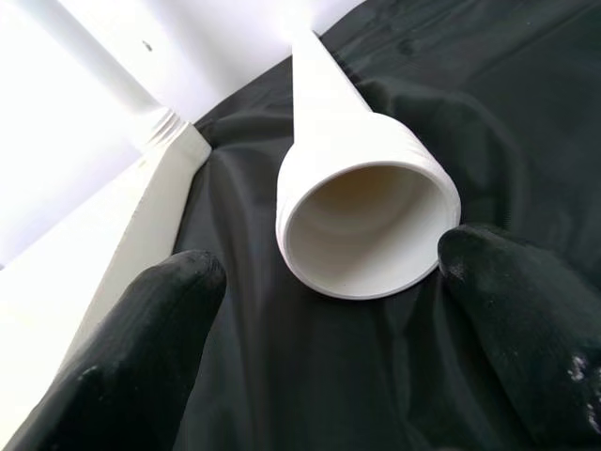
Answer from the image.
- Hey, which is nearer the camera, the point at <139, 241> or the point at <459, 404>? Return JSON.
- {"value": "point at <459, 404>"}
- distance from the point at <139, 241> to the point at <444, 316>? I need it in centimeters. Return JSON.
- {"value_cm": 18.7}
- the point at <421, 99> further than 30 centimetres from cam
Return JSON.
- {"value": false}
- How far apart, point to point, are the point at <216, 115> and the point at <459, 404>? I need it in centimeters. Return JSON.
- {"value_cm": 40.4}
- the point at <216, 115> further from lens than the point at <454, 424>
Return JSON.
- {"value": true}
- how far away is the point at <455, 218> from the camera in this shot
I need it in centimeters. Return JSON.
- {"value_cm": 10.3}
